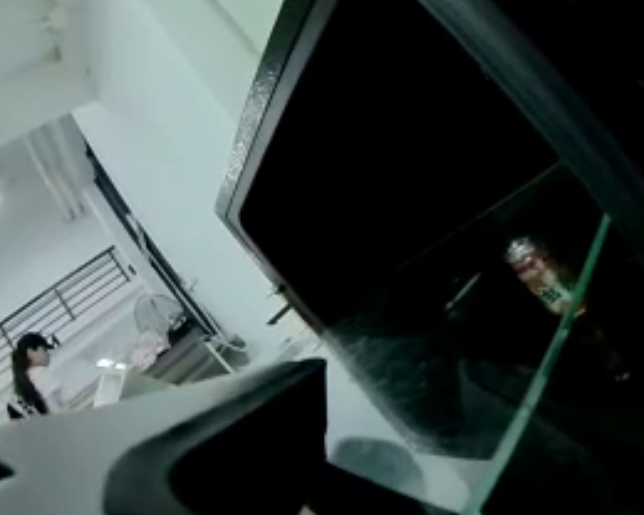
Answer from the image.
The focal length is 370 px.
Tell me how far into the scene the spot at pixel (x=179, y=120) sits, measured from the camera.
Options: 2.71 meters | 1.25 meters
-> 1.25 meters
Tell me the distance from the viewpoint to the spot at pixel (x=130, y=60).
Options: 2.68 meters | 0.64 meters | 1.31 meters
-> 1.31 meters
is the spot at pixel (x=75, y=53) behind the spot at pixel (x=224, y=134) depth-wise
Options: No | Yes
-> Yes
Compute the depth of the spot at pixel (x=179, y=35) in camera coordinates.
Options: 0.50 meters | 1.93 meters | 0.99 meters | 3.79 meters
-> 0.99 meters
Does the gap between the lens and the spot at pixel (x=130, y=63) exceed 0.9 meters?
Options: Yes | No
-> Yes
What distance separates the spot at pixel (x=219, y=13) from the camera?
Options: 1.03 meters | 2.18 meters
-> 1.03 meters
